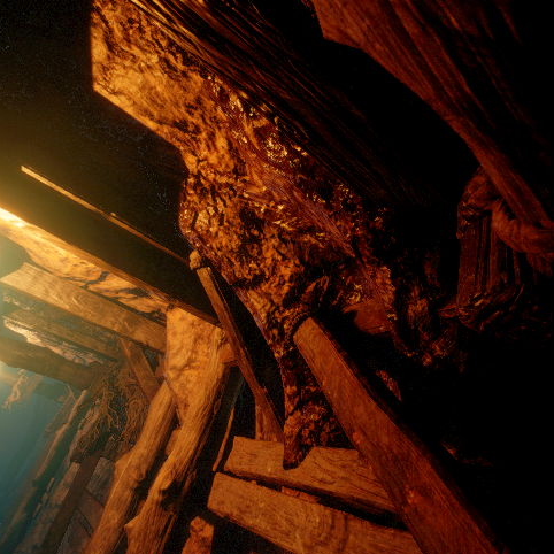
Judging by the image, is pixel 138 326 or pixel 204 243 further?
pixel 138 326

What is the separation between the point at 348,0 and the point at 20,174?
232 centimetres

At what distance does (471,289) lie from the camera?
967mm

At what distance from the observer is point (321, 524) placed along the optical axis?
1698 millimetres

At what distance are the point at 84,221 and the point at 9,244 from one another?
1955mm

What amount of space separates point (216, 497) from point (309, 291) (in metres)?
1.65

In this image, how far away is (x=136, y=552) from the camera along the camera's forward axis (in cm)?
240

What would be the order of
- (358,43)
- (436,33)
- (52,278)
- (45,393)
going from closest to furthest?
(436,33) → (358,43) → (52,278) → (45,393)

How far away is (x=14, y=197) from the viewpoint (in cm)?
237

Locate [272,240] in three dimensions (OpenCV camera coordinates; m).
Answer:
(-0.02, -0.21, 2.20)

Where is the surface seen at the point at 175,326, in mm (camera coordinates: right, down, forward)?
(-1060, 532, 3888)

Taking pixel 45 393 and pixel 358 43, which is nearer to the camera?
pixel 358 43

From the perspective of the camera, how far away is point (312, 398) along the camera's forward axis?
6.66 ft

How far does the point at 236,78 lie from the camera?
47.2 inches

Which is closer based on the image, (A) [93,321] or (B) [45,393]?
(A) [93,321]

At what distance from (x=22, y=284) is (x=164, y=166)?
2.48m

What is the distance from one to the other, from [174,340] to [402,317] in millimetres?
2877

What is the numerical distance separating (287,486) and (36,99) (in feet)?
8.59

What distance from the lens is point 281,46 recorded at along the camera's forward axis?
1.07 m

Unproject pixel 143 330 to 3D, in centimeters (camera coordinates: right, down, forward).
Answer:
(-151, 61, 422)

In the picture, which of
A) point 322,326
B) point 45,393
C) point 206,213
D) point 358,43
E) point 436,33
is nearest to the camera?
point 436,33

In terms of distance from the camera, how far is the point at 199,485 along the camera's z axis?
265 cm

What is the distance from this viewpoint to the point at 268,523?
1.99 m
